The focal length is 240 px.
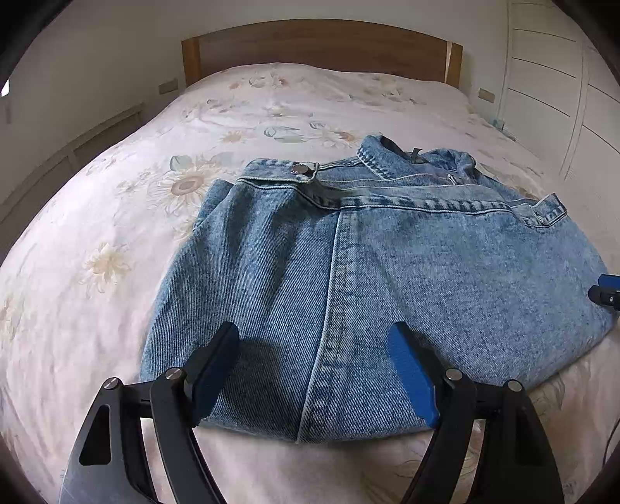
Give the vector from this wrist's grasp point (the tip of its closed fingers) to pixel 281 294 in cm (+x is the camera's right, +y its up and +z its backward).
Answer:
(-1.7, 1.6, -0.4)

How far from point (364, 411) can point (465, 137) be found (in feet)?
2.31

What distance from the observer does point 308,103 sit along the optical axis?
63.4cm

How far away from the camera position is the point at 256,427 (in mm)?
90

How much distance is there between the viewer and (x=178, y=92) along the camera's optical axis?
1.18m

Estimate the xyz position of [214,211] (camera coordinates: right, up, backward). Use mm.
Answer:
(-79, 41, -181)

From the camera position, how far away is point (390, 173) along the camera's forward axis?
250mm

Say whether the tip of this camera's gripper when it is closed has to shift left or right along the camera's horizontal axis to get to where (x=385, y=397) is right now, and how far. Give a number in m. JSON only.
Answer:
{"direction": "right", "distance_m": 0.033}

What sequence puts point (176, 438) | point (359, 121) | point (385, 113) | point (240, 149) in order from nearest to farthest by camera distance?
point (176, 438)
point (240, 149)
point (359, 121)
point (385, 113)

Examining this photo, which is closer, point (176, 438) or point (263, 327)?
point (176, 438)

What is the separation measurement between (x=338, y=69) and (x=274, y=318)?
1572mm

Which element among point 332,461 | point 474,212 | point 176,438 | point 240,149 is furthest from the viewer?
point 240,149

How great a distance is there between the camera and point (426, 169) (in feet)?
0.84

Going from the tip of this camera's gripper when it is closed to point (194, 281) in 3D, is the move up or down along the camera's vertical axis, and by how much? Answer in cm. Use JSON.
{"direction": "up", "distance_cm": 2.3}

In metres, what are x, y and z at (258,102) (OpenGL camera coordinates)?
(-0.182, 0.537, -0.670)

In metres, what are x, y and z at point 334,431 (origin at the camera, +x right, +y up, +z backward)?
(0.010, -0.074, -0.087)

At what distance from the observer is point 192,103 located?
2.507 feet

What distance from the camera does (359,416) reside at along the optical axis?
0.09 m

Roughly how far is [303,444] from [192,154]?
0.44 meters

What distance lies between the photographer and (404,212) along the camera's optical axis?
0.599 feet

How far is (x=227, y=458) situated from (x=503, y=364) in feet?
0.52

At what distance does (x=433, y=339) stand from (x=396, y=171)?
0.20 metres

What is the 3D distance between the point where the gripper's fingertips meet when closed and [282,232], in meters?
0.07

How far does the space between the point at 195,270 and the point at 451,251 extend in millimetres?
175

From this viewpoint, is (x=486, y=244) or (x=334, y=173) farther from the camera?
(x=334, y=173)

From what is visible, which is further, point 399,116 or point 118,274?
point 399,116

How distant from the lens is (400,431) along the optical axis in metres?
0.09
